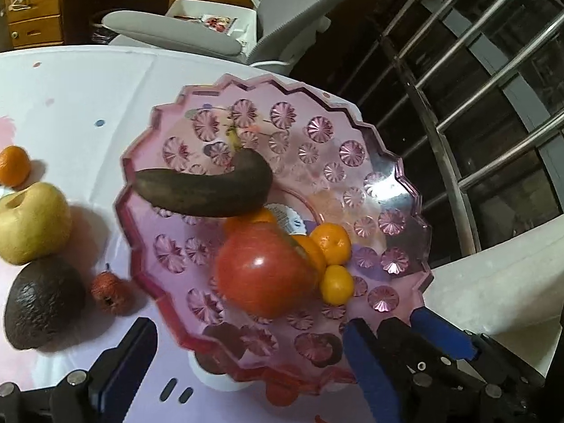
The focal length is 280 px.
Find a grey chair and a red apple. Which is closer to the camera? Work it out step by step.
Grey chair: pixel (177, 35), depth ~ 31.0 cm
Red apple: pixel (264, 273), depth ~ 15.7 cm
Depths: 15.7 < 31.0
Answer: red apple
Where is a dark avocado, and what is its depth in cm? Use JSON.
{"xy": [44, 302], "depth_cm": 14.3}
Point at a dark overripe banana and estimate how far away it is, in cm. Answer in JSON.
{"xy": [204, 190], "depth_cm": 16.4}
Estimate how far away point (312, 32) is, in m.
0.415
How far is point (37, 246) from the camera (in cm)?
15.2
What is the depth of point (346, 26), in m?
0.546
